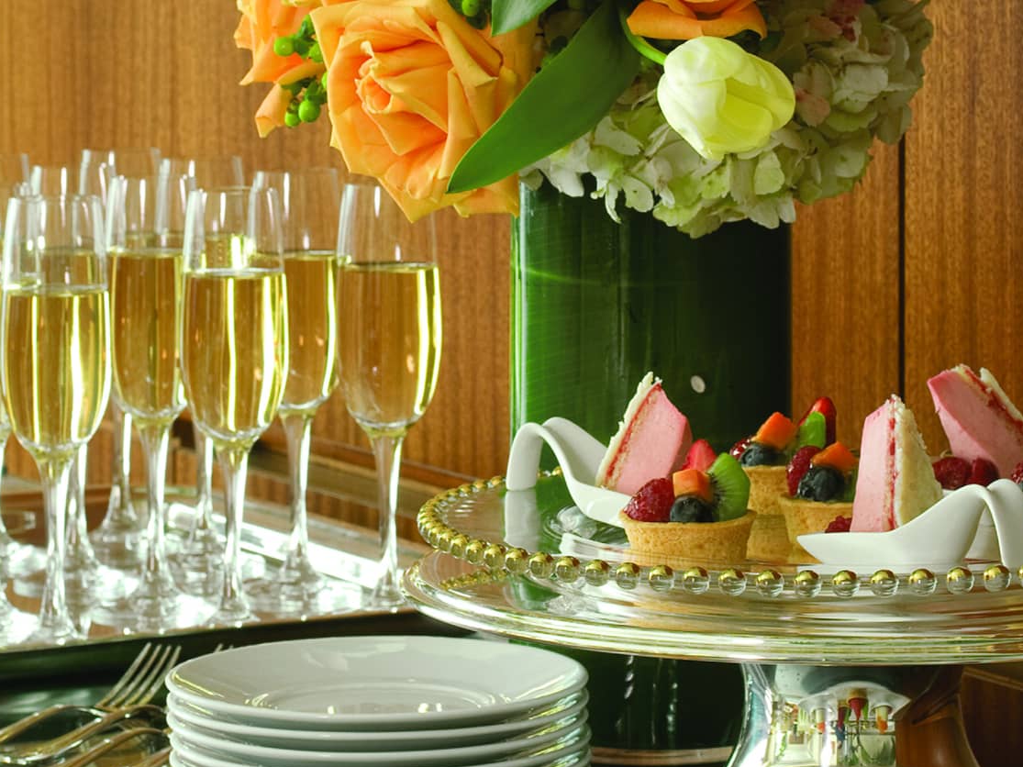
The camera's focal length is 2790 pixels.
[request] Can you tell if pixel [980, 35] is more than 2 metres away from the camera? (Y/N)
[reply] N
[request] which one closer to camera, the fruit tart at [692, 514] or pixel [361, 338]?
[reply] the fruit tart at [692, 514]
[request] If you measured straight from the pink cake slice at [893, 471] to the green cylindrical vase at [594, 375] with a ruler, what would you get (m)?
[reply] 0.23 metres
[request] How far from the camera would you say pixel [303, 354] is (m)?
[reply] 1.60 metres
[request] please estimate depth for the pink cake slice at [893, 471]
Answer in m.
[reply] 1.09 metres
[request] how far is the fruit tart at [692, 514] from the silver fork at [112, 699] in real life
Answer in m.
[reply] 0.40 metres
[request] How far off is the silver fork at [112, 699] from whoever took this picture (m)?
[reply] 1.36 metres
